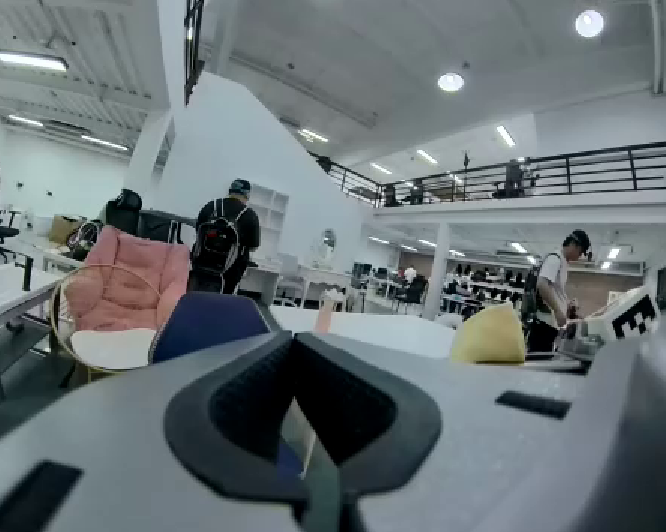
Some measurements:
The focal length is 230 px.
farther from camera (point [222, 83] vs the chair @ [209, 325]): point [222, 83]
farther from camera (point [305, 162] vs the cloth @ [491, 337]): point [305, 162]
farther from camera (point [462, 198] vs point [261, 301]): point [462, 198]
